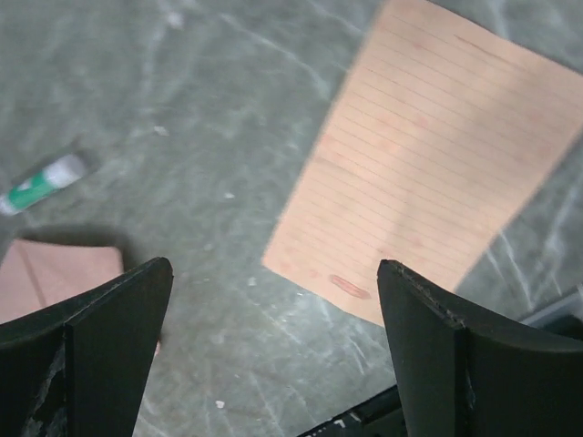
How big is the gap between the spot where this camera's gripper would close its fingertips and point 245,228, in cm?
15.9

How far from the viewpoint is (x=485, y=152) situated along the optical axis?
0.254 meters

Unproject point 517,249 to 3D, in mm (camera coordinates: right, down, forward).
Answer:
(157, 22, 274)

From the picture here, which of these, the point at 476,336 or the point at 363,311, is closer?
the point at 476,336

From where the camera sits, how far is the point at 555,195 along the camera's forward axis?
0.256 metres

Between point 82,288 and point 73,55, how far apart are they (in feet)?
0.640

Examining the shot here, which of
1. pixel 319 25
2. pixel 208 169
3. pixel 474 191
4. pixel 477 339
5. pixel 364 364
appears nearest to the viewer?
pixel 477 339

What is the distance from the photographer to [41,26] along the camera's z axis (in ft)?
0.896

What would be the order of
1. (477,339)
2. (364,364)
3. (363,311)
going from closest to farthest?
(477,339) < (363,311) < (364,364)

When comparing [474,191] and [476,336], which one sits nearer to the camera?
[476,336]

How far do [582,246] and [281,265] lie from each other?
210mm

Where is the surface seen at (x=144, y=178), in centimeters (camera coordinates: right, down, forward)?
(-11.4, -3.1, 30.5)

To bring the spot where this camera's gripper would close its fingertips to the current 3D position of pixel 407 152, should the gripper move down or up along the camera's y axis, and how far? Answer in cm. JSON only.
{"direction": "up", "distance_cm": 6.2}

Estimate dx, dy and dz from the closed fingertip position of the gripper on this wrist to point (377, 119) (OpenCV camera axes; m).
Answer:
(0.062, -0.082, 0.108)

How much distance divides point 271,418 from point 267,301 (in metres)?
0.133

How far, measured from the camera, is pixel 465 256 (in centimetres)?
28.3

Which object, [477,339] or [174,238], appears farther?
[174,238]

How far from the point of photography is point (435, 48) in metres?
0.236

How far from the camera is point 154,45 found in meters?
0.264

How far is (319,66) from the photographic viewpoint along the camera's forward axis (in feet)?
0.826

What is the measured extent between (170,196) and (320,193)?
0.116m

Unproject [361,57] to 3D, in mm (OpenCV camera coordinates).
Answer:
(43, -100, 245)

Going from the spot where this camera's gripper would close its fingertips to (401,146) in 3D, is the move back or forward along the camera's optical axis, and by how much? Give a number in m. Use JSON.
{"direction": "forward", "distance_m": 0.111}

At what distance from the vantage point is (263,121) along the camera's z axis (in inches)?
10.67

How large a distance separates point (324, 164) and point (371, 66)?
6.9 cm

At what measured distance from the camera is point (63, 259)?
1.109ft

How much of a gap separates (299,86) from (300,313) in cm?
17.8
